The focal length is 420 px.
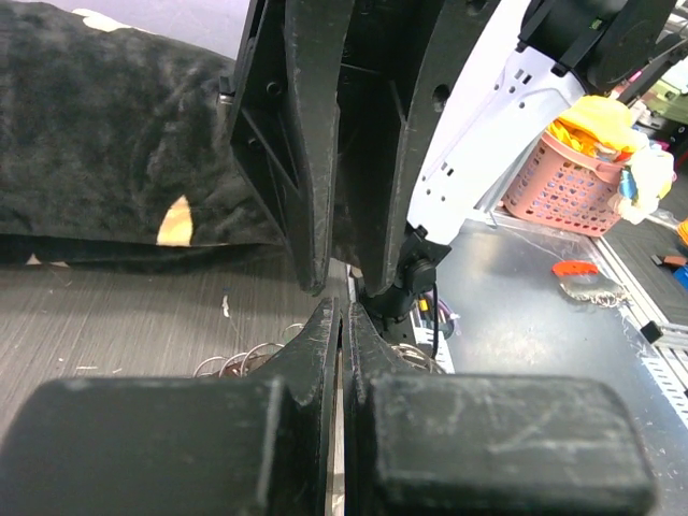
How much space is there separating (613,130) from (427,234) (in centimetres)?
49.4

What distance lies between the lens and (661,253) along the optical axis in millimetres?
2884

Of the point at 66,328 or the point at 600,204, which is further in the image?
the point at 600,204

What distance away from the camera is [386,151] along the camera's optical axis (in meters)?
0.166

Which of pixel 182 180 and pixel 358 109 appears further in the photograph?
pixel 182 180

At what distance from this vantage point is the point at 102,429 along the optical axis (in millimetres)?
32

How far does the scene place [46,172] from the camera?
0.365m

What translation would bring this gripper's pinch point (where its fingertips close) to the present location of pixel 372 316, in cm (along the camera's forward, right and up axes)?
(38.3, 3.8, -5.4)

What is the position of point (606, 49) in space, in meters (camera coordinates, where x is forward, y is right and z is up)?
(0.329, 0.207, 0.166)

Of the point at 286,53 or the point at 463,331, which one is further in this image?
the point at 463,331

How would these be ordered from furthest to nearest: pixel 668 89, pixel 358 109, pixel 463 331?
pixel 668 89 → pixel 463 331 → pixel 358 109

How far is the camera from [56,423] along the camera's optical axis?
0.032m

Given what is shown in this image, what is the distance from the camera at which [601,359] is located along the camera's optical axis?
0.610m

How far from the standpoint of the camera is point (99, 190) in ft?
1.247

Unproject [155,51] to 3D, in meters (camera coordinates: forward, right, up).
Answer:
(0.422, -0.191, 0.211)

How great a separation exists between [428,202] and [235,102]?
0.288 m

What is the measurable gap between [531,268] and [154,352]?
60.9cm

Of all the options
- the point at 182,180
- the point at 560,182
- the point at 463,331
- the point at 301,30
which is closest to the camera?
the point at 301,30

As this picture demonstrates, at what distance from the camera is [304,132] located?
14.2cm

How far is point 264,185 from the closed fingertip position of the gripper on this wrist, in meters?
0.067

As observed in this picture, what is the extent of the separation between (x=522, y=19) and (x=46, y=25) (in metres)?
0.439

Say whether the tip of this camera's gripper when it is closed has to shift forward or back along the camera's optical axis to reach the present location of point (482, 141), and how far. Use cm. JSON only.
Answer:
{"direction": "forward", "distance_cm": 24.7}

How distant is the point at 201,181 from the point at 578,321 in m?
0.592

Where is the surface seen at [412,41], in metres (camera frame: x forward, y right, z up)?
(0.152, 0.025, 0.079)

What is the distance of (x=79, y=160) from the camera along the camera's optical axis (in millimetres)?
371

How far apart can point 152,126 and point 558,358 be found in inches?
22.86

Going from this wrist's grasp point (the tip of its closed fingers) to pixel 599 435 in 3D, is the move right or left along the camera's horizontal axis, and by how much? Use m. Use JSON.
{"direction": "right", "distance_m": 0.022}
